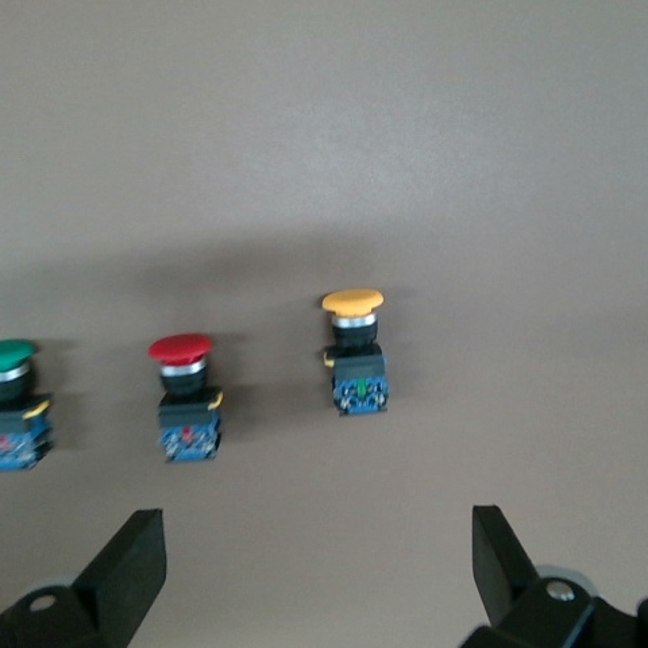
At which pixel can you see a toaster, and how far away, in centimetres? I don't see the toaster anywhere in the frame.
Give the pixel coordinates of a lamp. There isn't a lamp in this view.
Where in the image can you see the yellow button? 353,354
